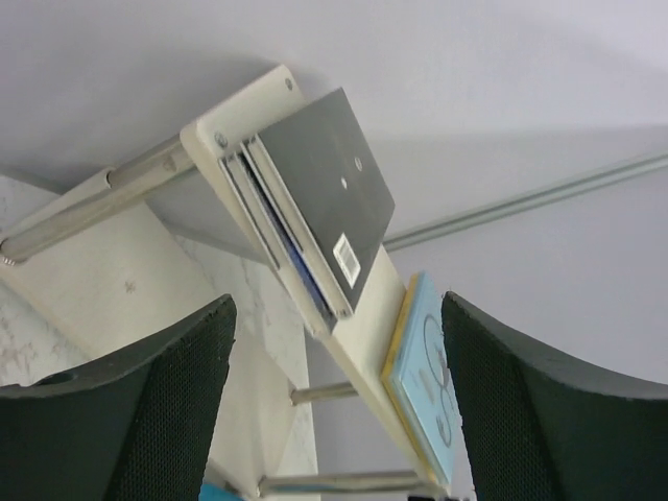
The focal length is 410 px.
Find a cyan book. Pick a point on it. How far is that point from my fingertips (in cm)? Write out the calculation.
Where the fingertips would meet: at (335, 303), depth ≈ 14.9 cm
Cyan book: at (415, 373), depth ≈ 42.4 cm
Forward = object depth − fingertip depth = 42.4 − 14.9 = 27.5 cm
Right of the fingertips ≈ 8.0 cm
Down from the fingertips ≈ 10.7 cm
Distance = √(forward² + right² + down²) = √(27.5² + 8.0² + 10.7²) = 30.6 cm
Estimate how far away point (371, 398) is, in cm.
39.4
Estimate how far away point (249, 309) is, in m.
0.80
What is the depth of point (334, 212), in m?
0.33
